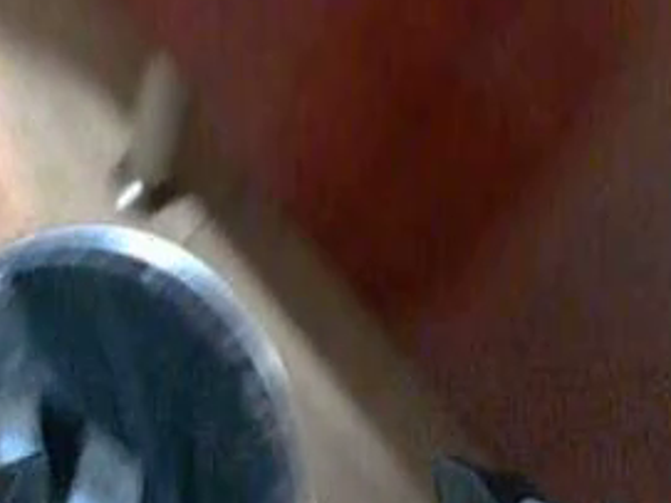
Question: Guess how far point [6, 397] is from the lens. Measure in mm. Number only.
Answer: 501

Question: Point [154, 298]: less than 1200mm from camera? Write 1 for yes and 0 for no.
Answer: 1

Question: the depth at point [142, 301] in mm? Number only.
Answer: 472

